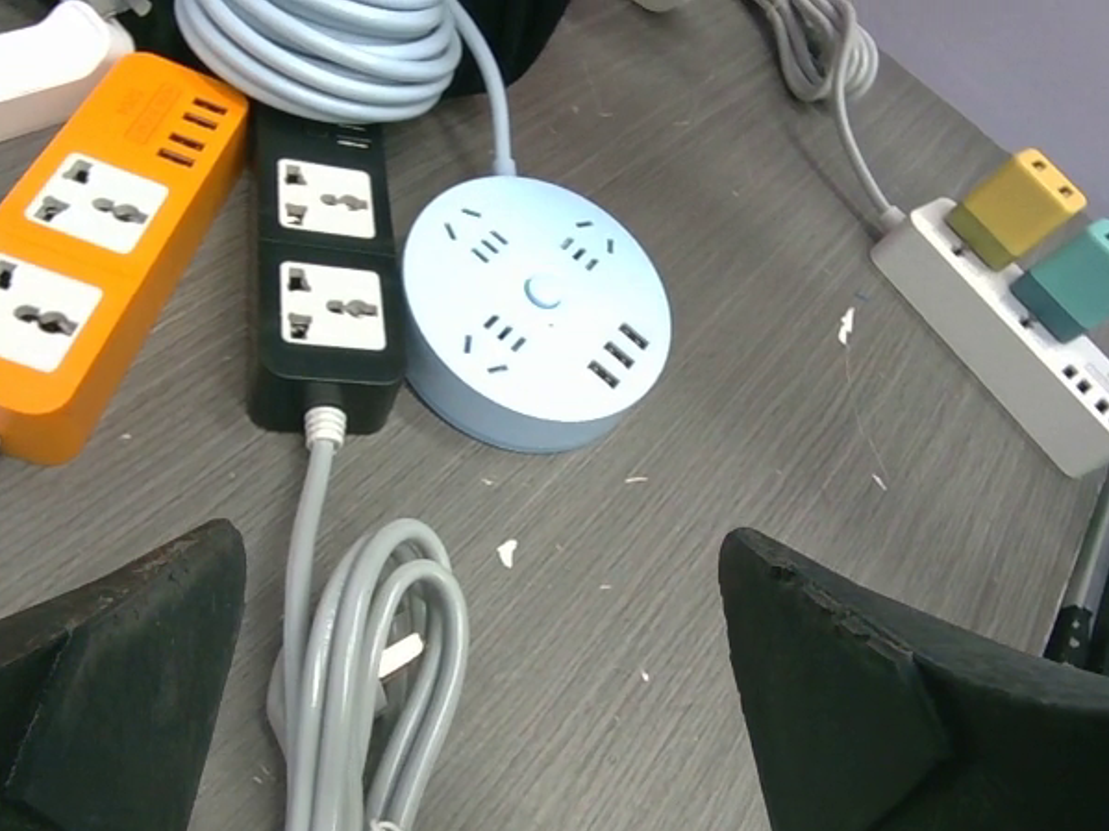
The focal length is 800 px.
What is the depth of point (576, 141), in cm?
40.5
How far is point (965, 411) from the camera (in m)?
0.398
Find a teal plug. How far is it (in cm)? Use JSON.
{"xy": [1096, 274], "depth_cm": 37.6}
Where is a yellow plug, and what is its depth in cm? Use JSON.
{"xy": [1026, 200], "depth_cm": 38.7}
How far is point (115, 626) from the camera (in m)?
0.097
